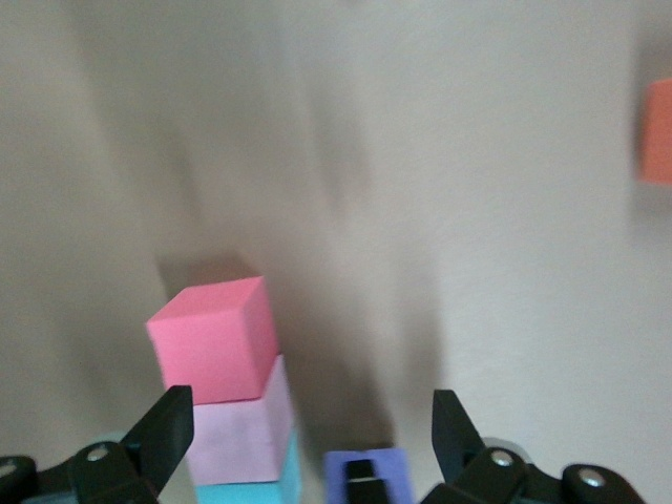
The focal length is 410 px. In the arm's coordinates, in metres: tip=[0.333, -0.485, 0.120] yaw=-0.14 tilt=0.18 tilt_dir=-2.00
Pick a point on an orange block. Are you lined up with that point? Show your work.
Orange block: pixel (656, 147)
Spot straight below the gripper: (333, 296)
Offset right in the picture ≈ 0.201 m
Offset up in the picture ≈ 0.099 m
Picture right, in the arm's axes = (cos(yaw), sin(yaw)) = (cos(-0.14), sin(-0.14)) = (0.990, -0.140)
Picture up, in the arm's axes = (-sin(yaw), cos(yaw)) = (0.140, 0.990)
Move = offset right × picture right + offset up × picture up = 0.201 × (0.990, -0.140) + 0.099 × (0.140, 0.990) = (0.213, 0.070) m
New position = tip + move = (0.333, -0.485) + (0.213, 0.070) = (0.546, -0.415) m
Distance to move = √(0.213² + 0.070²) = 0.224 m
Lined up (within 0.02 m)? 0.224 ≥ 0.02, so no
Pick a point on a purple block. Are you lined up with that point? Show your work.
Purple block: pixel (242, 438)
Spot straight below the gripper: (333, 296)
Offset right in the picture ≈ -0.057 m
Offset up in the picture ≈ -0.074 m
Picture right, in the arm's axes = (cos(yaw), sin(yaw)) = (cos(-0.14), sin(-0.14)) = (0.990, -0.140)
Picture up, in the arm's axes = (-sin(yaw), cos(yaw)) = (0.140, 0.990)
Move = offset right × picture right + offset up × picture up = -0.057 × (0.990, -0.140) + (-0.074) × (0.140, 0.990) = (-0.067, -0.065) m
New position = tip + move = (0.333, -0.485) + (-0.067, -0.065) = (0.266, -0.550) m
Distance to move = √((-0.067)² + (-0.065)²) = 0.093 m
Lined up (within 0.02 m)? 0.093 ≥ 0.02, so no
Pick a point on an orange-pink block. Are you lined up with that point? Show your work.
Orange-pink block: pixel (213, 335)
Spot straight below the gripper: (333, 296)
Offset right in the picture ≈ -0.067 m
Offset up in the picture ≈ -0.002 m
Picture right, in the arm's axes = (cos(yaw), sin(yaw)) = (cos(-0.14), sin(-0.14)) = (0.990, -0.140)
Picture up, in the arm's axes = (-sin(yaw), cos(yaw)) = (0.140, 0.990)
Move = offset right × picture right + offset up × picture up = -0.067 × (0.990, -0.140) + (-0.002) × (0.140, 0.990) = (-0.067, 0.007) m
New position = tip + move = (0.333, -0.485) + (-0.067, 0.007) = (0.266, -0.478) m
Distance to move = √((-0.067)² + 0.007²) = 0.067 m
Lined up (within 0.02 m)? 0.067 ≥ 0.02, so no
